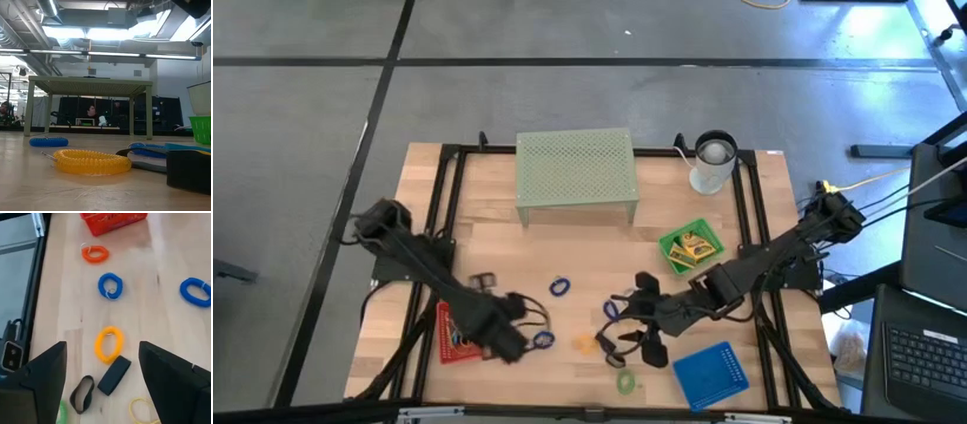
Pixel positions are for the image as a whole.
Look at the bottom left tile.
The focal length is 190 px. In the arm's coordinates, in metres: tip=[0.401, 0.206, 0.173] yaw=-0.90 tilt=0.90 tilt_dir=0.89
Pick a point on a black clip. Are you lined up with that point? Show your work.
Black clip: at (114, 374)
Spot straight below the gripper: (130, 393)
Error right in the picture ≈ -0.019 m
Error up in the picture ≈ 0.025 m
Picture right, in the arm's axes = (cos(yaw), sin(yaw)) = (cos(-0.90), sin(-0.90)) = (0.622, -0.783)
Picture up, in the arm's axes = (-sin(yaw), cos(yaw)) = (0.783, 0.622)
Move = error right * picture right + error up * picture up = -0.019 * (0.622, -0.783) + 0.025 * (0.783, 0.622) = (0.008, 0.030) m
Target = tip + move = (0.401, 0.206) + (0.008, 0.030) = (0.409, 0.236) m
Length of the move = sqrt(0.008^2 + 0.030^2) = 0.031 m
Lined up (within 0.02 m)? 0.031 >= 0.02, so no
